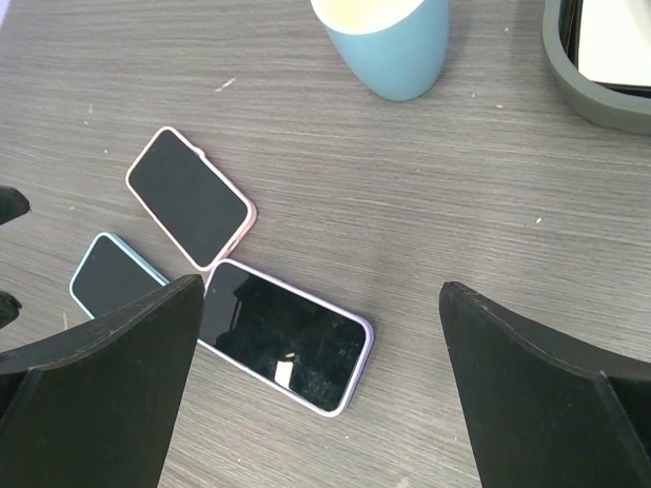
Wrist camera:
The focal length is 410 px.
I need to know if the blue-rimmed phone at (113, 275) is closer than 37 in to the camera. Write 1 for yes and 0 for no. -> 1
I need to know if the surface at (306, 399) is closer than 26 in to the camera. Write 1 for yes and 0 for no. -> 1
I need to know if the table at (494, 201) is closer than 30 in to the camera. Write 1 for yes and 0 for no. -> 1
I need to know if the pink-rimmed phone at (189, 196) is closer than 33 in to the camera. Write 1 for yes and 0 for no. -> 1
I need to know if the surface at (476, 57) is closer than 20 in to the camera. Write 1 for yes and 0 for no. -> 1
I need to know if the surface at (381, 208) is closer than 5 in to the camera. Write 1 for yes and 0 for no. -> 0
